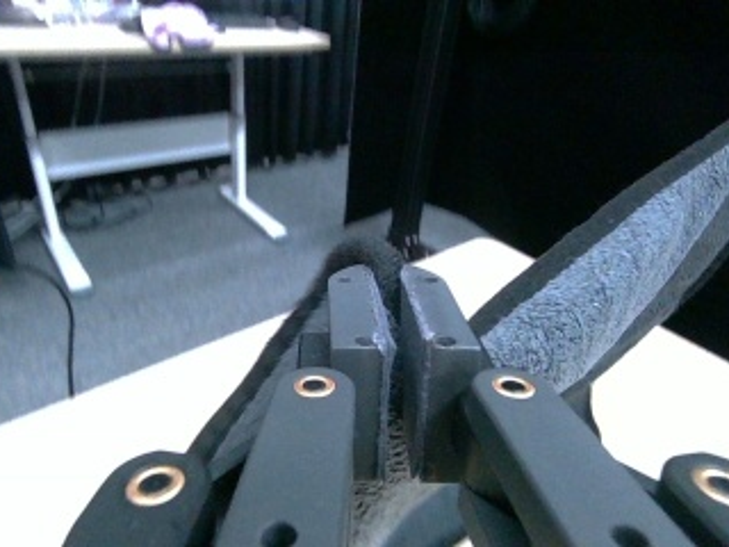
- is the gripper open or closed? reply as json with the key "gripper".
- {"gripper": "closed"}
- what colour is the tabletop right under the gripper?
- the tabletop under the gripper is white.
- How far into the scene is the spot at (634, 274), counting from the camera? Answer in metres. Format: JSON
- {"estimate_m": 0.19}
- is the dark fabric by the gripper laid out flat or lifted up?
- part of it is lifted up off the table rather than lying flat.
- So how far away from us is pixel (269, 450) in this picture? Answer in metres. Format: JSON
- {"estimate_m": 0.06}
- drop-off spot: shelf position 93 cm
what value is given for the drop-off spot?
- 93 cm
